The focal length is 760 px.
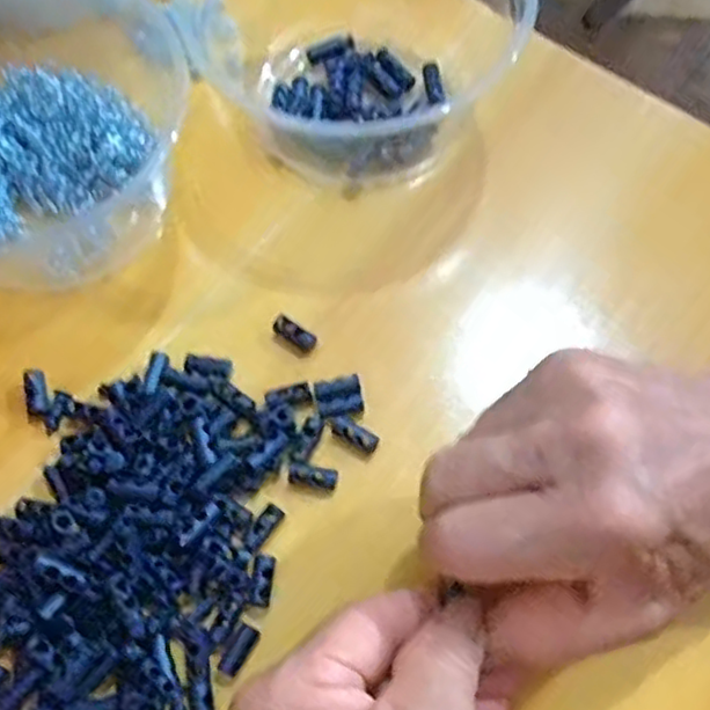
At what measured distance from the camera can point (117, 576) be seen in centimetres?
25.7

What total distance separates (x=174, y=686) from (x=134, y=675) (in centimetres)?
1.4

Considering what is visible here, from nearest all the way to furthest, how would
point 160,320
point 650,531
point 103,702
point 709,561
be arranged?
point 650,531 → point 709,561 → point 103,702 → point 160,320

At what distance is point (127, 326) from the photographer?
320mm

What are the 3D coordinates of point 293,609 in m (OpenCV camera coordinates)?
(-0.022, 0.091, 0.263)

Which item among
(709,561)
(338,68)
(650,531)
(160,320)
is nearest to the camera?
(650,531)

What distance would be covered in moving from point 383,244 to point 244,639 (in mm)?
178

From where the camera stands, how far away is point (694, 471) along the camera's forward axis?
8.03 inches

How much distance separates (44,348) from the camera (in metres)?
0.32

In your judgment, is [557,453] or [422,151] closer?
[557,453]

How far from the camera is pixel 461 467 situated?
0.22 m

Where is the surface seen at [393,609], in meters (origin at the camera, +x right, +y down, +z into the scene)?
(0.012, 0.078, 0.223)

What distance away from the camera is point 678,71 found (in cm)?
114.2

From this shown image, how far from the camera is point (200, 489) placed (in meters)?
0.27

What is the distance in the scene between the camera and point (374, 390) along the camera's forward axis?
30.1 centimetres

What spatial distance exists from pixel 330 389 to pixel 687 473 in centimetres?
13.8

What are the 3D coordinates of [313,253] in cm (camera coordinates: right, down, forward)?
(-1.8, -4.2, 33.6)

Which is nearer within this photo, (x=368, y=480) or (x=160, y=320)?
(x=368, y=480)

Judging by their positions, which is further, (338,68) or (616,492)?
(338,68)

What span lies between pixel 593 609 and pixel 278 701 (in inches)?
3.79

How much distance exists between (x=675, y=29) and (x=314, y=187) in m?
0.97

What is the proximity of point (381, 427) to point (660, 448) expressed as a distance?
0.383 ft

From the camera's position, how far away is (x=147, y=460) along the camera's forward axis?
280mm
